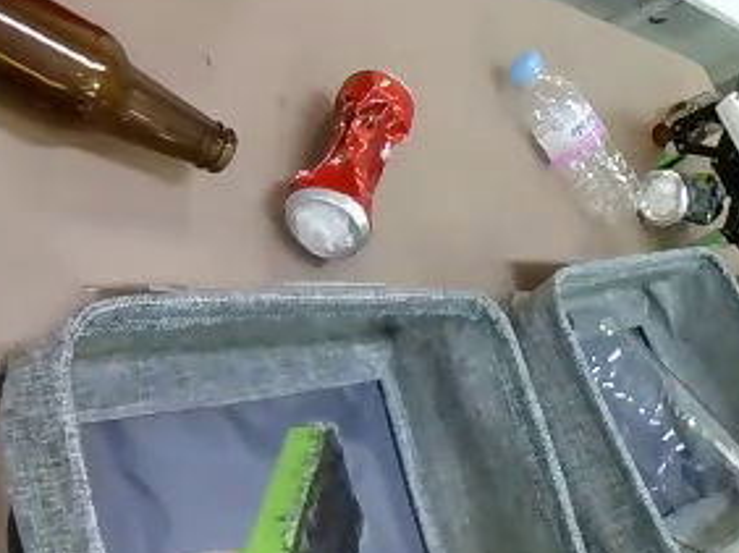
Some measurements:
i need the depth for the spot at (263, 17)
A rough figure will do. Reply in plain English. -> Measured from the camera, the spot at (263, 17) is 61 centimeters away.
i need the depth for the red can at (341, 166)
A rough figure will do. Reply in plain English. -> Measured from the camera, the red can at (341, 166) is 55 centimeters away.
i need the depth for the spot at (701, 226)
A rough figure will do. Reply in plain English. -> Measured from the camera, the spot at (701, 226) is 99 centimeters away.
